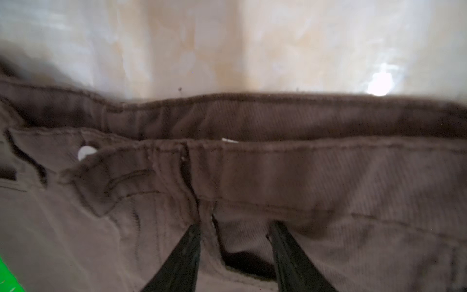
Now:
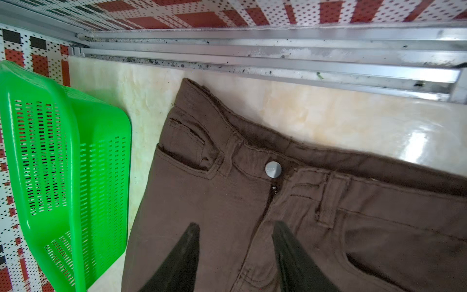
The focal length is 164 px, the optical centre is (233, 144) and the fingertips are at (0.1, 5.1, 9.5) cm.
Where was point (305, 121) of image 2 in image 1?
[195, 48]
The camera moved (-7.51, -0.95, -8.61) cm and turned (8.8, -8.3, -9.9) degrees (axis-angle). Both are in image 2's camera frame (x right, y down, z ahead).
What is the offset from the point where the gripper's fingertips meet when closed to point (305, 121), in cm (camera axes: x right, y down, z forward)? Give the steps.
In image 1: (195, 48)
Lens distortion: small
Corrected for the turn = (195, 48) rotated by (-8.8, 8.3, 9.9) degrees = (235, 78)
Disparity in x = 235 − 305 = -70 px
Pixels from centre = 235 − 233 = 2 px
Depth = (focal length × move right − pixels from centre × move ahead) ÷ disparity = (164 × (-7.51) − 2 × (-8.61)) ÷ (-70) = (-1231.64 − (-17.22)) ÷ (-70) = -1214.42 ÷ (-70) = 17.3 cm
Right of the camera ≈ 7.6 cm
Down from the camera ≈ -2.2 cm
Offset = (right, down, depth) − fingertips = (7.6, -2.2, 17.3) − (0.1, 5.1, 9.5) = (7.5, -7.3, 7.8) cm
Between the fingers? no
